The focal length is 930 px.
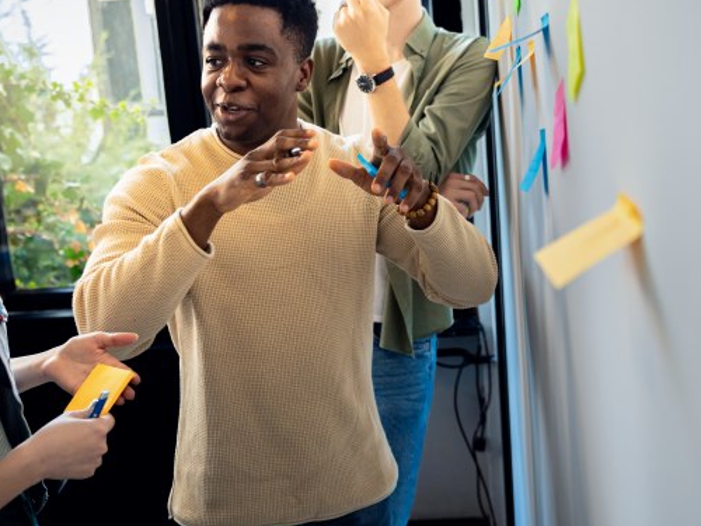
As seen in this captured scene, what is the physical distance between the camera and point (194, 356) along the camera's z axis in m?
1.36

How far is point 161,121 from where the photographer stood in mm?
2798

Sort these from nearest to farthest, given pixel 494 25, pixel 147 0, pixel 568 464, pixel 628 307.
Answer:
pixel 628 307
pixel 568 464
pixel 494 25
pixel 147 0

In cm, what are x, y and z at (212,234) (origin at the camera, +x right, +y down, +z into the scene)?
(-19, -4, 132)

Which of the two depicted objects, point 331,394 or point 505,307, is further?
point 505,307

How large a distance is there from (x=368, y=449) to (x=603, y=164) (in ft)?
2.35

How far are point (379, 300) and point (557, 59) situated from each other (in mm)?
794

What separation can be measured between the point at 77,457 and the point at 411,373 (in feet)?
2.44

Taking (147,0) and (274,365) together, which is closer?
(274,365)

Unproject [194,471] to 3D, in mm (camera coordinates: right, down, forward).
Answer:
(-224, 300, 1359)

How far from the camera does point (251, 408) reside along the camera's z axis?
133cm

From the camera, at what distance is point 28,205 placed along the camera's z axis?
2.87 meters

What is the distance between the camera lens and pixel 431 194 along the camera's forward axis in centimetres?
126

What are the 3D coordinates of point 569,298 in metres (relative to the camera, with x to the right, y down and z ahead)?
(0.25, 0.04, 1.05)

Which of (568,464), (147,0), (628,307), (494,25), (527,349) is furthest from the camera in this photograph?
(147,0)

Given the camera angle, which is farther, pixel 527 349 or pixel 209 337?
pixel 527 349

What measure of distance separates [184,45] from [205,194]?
160cm

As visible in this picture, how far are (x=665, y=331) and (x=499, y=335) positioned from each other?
5.08 feet

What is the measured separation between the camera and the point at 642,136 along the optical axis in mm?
658

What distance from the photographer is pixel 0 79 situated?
9.18 ft

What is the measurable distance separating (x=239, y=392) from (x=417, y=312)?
0.48 m

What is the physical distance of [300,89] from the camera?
147 cm

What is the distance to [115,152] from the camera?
2.82 m
